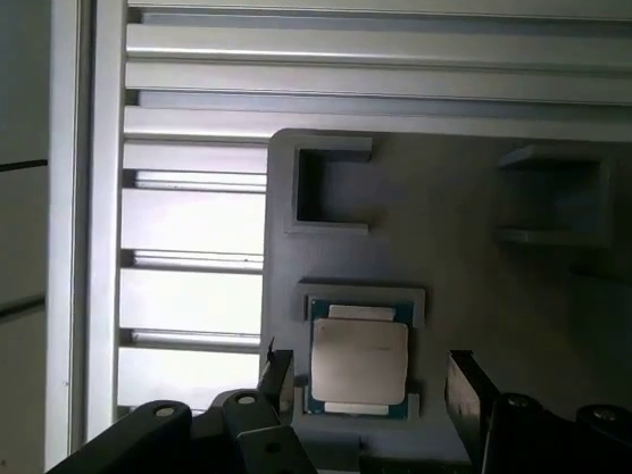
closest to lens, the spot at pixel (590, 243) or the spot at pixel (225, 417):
the spot at pixel (225, 417)
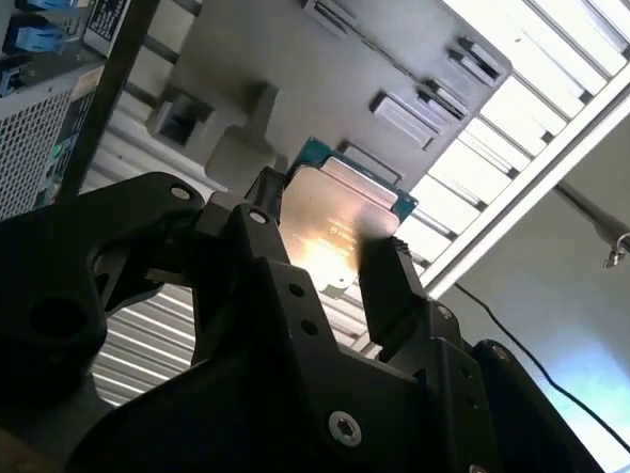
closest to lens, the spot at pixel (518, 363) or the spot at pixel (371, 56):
the spot at pixel (518, 363)
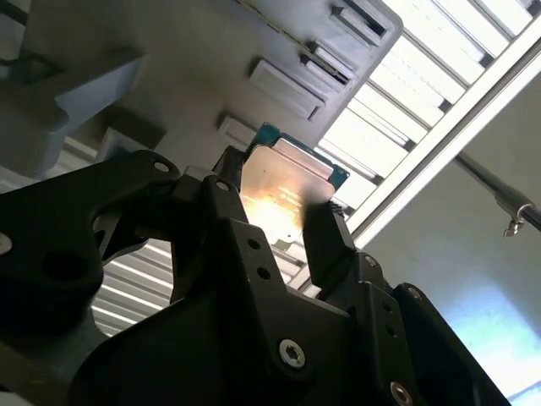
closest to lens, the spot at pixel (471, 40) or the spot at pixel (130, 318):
the spot at pixel (471, 40)
